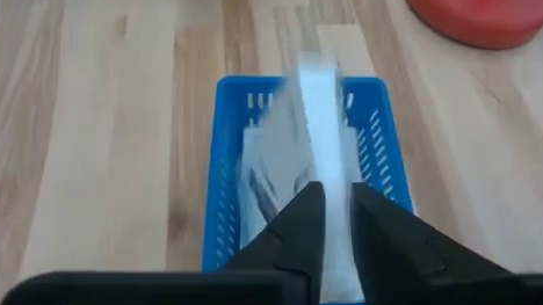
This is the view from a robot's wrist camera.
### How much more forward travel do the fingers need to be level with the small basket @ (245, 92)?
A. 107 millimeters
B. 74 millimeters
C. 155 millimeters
C. 155 millimeters

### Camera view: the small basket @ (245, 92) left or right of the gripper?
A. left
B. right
A. left

